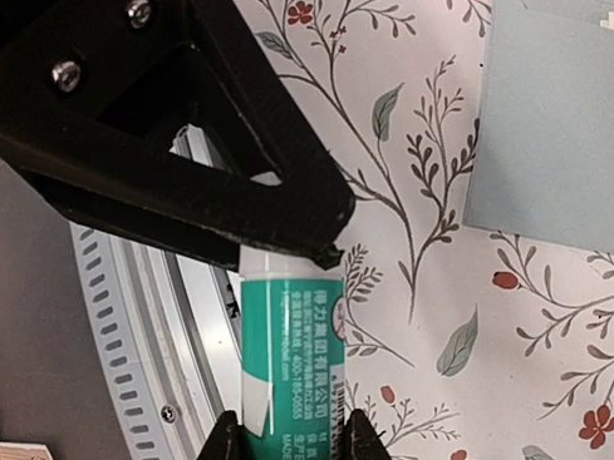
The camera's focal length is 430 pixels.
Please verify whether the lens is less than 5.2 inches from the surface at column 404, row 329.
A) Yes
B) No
B)
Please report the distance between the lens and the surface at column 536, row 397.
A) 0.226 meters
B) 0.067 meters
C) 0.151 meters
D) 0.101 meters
C)
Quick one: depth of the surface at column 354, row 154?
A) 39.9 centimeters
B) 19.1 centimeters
B)
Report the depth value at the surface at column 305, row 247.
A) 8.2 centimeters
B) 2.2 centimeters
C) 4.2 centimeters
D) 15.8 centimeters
A)
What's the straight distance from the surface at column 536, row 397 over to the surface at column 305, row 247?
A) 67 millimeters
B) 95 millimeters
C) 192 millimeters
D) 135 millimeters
D)
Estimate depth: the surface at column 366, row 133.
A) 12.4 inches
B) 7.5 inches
B)
